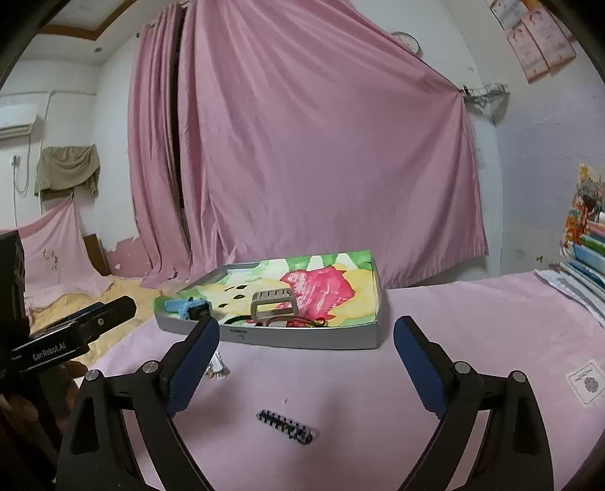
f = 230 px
distance from camera to the black-and-white patterned hair clip near (286, 420):
16 cm
larger camera distance the blue hair clip near (187, 307) or the grey tray near (302, 338):
the blue hair clip
the spot at pixel (180, 363) distance to camera:
7 cm
3D distance between the grey tray near (302, 338) and the black-and-white patterned hair clip near (286, 420):
10 cm
camera range to the spot at pixel (440, 231):
97 cm
distance from camera to the spot at pixel (418, 207):
97 cm
